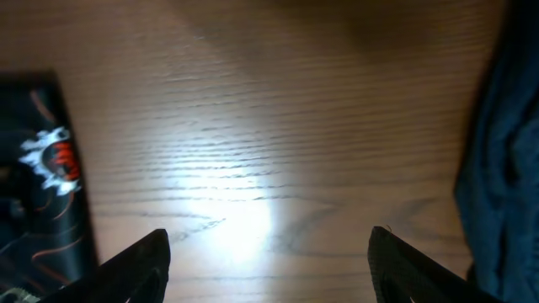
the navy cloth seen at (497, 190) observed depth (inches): 7.1
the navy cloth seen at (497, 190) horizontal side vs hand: right
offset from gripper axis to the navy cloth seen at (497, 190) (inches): right 6.0 and down 1.1
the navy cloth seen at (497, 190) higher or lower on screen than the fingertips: higher
